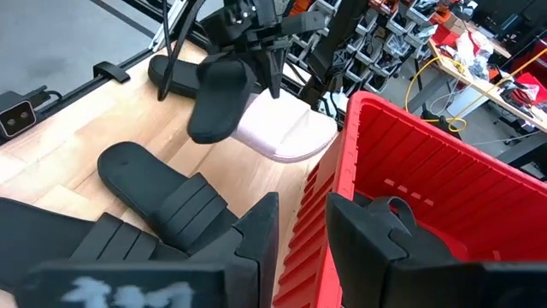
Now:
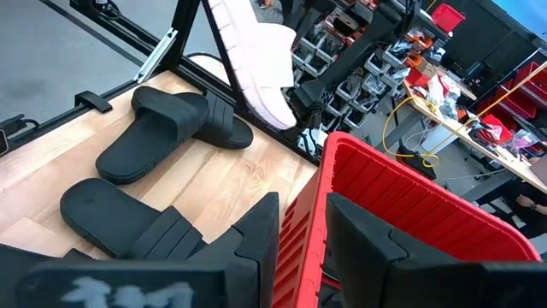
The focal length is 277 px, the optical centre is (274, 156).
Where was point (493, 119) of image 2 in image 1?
[529, 77]
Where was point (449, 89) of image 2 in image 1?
[481, 46]
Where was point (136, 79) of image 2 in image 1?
[151, 48]
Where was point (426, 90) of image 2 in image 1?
[455, 49]
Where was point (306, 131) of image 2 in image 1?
[327, 95]
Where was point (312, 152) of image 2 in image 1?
[333, 117]
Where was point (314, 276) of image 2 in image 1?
hidden
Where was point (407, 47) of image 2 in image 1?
[434, 1]
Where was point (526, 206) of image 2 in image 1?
out of view
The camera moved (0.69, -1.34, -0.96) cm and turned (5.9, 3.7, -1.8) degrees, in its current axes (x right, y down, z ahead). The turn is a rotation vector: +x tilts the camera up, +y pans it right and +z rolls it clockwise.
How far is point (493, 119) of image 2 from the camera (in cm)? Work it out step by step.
In image 1: (529, 77)
Lens distortion: small
Without the rotation = (529, 77) rotated by (-5.9, -3.7, 1.8) degrees = (495, 118)
Disparity in x = 495 - 493 = 2 px, too small to triangulate
Depth ~ 252.0 cm
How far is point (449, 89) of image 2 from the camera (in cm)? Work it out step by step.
In image 1: (481, 46)
Lens distortion: small
Without the rotation = (481, 46) rotated by (-5.9, -3.7, 1.8) degrees = (451, 88)
Disparity in x = 451 - 449 = 2 px, too small to triangulate
Depth ~ 237.2 cm
